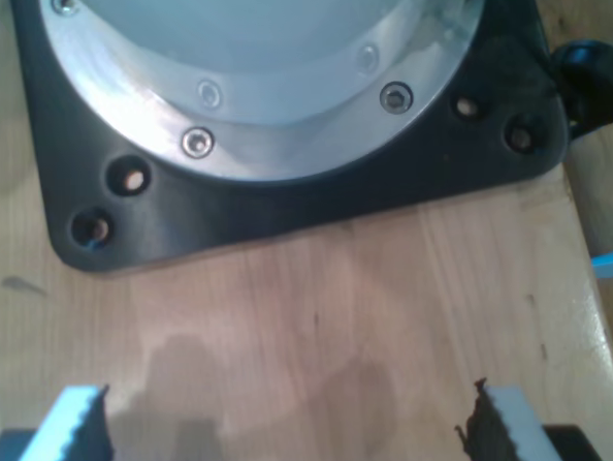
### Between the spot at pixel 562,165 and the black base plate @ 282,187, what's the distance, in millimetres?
78

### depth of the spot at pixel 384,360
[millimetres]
170

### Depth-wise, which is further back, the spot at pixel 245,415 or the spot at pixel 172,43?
spot at pixel 245,415

